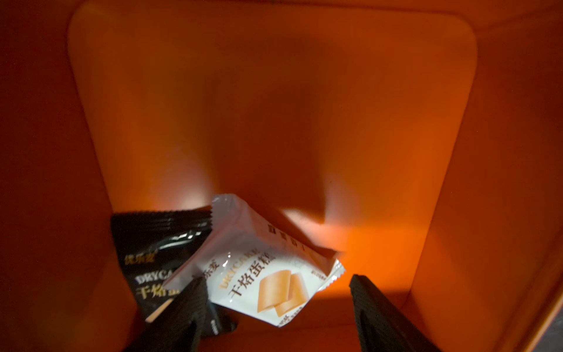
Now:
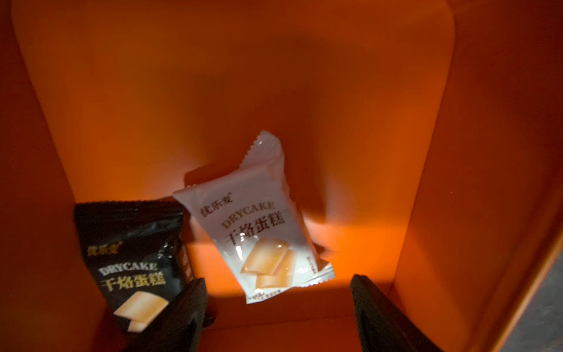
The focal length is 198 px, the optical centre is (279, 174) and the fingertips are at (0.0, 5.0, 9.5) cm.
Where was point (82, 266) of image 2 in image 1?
[119, 274]
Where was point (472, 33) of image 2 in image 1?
[496, 54]
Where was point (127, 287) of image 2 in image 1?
[160, 295]
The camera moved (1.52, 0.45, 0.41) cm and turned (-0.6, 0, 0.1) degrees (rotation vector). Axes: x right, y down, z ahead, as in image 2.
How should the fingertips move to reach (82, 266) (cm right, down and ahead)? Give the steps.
Same point in image 1: (119, 274)
Lens distortion: small
Corrected for the turn = (119, 274) rotated by (0.6, 0, -0.1) degrees = (120, 272)
Parallax in x = 120 - 82 = 38 px
Pixels from centre = 120 - 279 = -159 px
Depth = (focal length * move right - pixels from centre * move ahead) / parallax = (198 * 1.52 - (-159) * 0.41) / 38 = (300.96 - (-65.19)) / 38 = 366.15 / 38 = 9.6 cm
Right of the camera ~ -9.6 cm
Down from the camera ~ 4.2 cm
Offset = (right, down, depth) - fingertips = (-9.6, 4.2, 9.6) - (0.0, 5.0, 9.5) = (-9.6, -0.8, 0.1) cm
Would the fingertips close on that exact spot? no
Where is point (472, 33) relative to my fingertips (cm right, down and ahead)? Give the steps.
Same point in image 1: (496, 54)
Lens distortion: small
Corrected for the turn = (496, 54) rotated by (0.6, 0, -0.1) degrees = (497, 51)
Parallax in x = 497 - 472 = 25 px
Pixels from centre = 497 - 279 = 218 px
Depth = (focal length * move right - pixels from centre * move ahead) / parallax = (198 * 1.52 - 218 * 0.41) / 25 = (300.96 - 89.38) / 25 = 211.58 / 25 = 8.5 cm
Right of the camera ~ 8.3 cm
Down from the camera ~ -5.7 cm
Offset = (right, down, depth) - fingertips = (8.3, -5.7, 8.5) - (0.0, 5.0, 9.5) = (8.3, -10.7, -1.0) cm
Would the fingertips close on that exact spot? no
